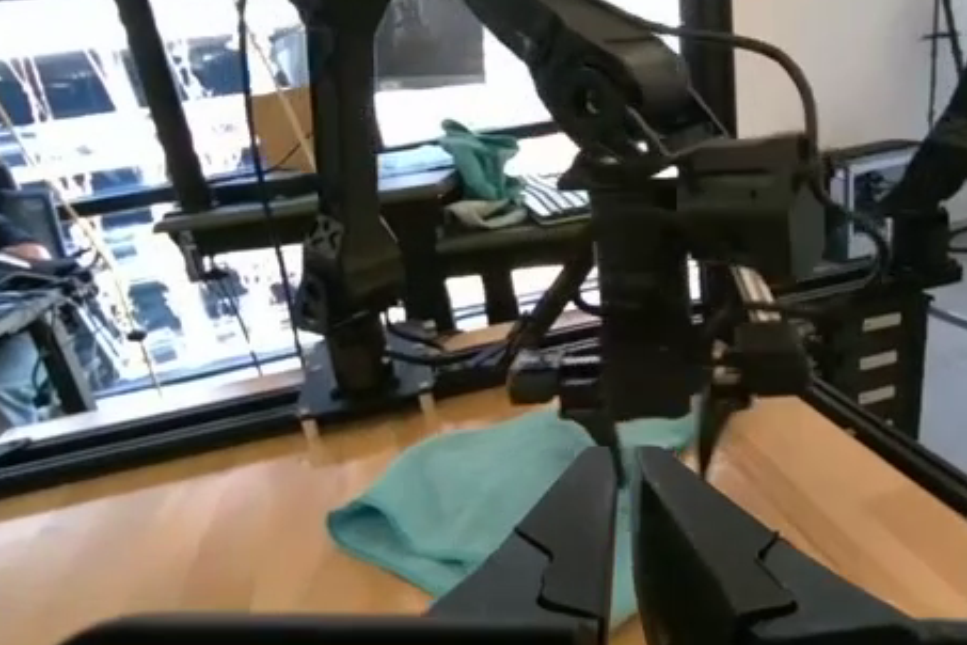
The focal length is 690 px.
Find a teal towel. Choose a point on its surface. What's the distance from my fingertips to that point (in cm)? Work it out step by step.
Where the fingertips would meet: at (627, 480), depth ≈ 11.0 cm
Teal towel: at (483, 150), depth ≈ 107.8 cm
Forward = object depth - fingertip depth = 107.8 - 11.0 = 96.8 cm
Right of the fingertips ≈ -13.5 cm
Down from the fingertips ≈ -34.5 cm
Total distance = sqrt(forward^2 + right^2 + down^2) = sqrt(96.8^2 + (-13.5)^2 + (-34.5)^2) = 103.6 cm
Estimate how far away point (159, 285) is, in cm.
290.5
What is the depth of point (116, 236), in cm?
281.3
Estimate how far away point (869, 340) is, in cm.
74.6
